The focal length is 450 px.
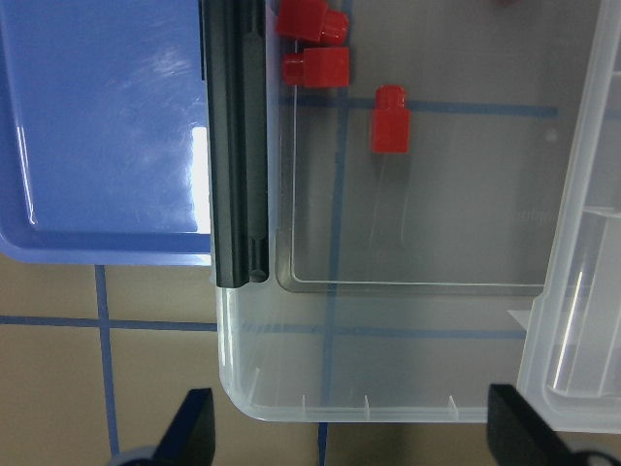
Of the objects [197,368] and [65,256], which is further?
[197,368]

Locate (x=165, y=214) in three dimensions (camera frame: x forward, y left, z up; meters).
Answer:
(0.449, 0.147, 0.021)

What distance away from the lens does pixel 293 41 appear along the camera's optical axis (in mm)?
386

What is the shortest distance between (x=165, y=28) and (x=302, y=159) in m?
0.17

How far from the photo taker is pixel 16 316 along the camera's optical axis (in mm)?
476

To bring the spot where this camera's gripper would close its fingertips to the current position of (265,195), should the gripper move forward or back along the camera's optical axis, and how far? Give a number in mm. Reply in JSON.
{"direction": "forward", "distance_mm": 114}

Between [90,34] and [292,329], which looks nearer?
[90,34]

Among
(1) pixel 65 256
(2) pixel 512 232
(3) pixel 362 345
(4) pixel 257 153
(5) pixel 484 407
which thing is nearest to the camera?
(4) pixel 257 153

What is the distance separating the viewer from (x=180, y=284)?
1.542ft

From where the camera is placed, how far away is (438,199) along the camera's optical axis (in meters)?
0.45

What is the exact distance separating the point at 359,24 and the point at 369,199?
161 mm

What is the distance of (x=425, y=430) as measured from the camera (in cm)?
52.6

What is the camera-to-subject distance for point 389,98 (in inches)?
15.52

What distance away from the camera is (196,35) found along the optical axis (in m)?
0.41

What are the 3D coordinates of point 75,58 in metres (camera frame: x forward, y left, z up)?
(0.408, 0.216, 0.160)

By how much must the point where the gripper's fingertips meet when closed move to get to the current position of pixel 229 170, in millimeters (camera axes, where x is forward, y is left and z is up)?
(101, 61, 95)

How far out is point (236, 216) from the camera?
26.9 cm

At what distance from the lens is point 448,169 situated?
0.44 m

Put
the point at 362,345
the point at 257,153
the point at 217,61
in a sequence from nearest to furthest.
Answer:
the point at 217,61, the point at 257,153, the point at 362,345

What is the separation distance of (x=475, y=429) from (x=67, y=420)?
0.47 meters

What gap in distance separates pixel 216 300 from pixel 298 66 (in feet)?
0.70

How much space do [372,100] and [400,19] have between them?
0.240ft

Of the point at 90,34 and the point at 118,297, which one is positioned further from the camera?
the point at 118,297

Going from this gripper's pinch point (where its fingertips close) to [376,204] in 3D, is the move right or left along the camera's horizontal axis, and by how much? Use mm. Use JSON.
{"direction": "right", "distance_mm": 52}

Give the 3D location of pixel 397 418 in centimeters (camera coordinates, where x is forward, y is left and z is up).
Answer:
(31.5, -5.9, -12.9)

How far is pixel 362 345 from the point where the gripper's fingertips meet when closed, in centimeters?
34.2

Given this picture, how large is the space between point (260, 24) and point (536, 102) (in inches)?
11.83
